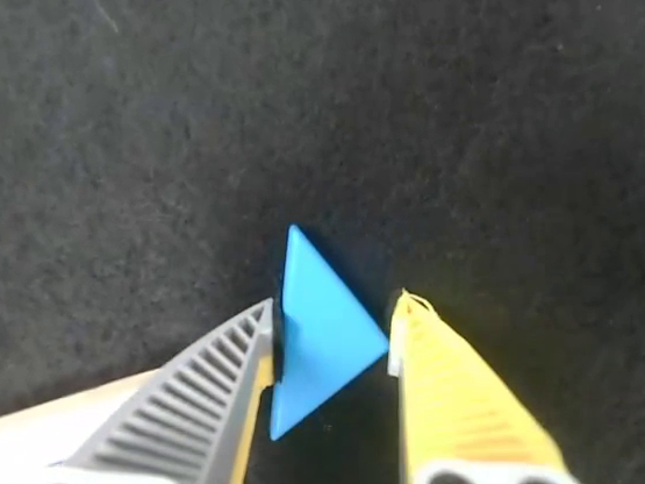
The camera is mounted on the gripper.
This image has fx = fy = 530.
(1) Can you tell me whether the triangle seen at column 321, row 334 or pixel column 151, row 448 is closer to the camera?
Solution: Pixel column 151, row 448 is closest.
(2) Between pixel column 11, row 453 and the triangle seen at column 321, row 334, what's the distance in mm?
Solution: Around 70 millimetres.
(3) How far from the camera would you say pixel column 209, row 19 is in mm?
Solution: Pixel column 209, row 19 sits about 106 millimetres away.
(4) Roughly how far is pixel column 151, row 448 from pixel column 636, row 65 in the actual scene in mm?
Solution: 118 millimetres or so.
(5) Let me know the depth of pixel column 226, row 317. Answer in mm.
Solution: About 116 millimetres from the camera.
